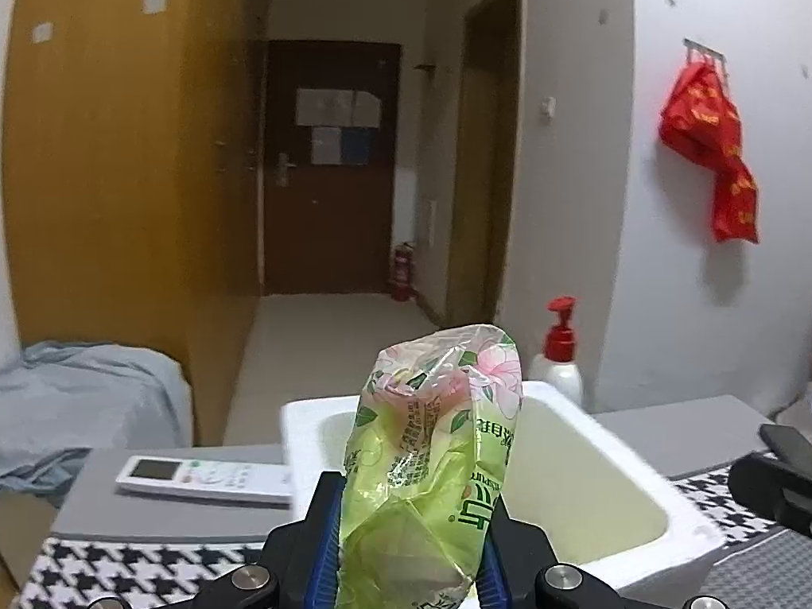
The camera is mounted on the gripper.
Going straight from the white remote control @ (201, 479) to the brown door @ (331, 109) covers 3614 mm.
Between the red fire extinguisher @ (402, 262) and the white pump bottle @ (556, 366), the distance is 3518 mm.
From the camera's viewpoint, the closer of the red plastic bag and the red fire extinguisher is the red plastic bag.
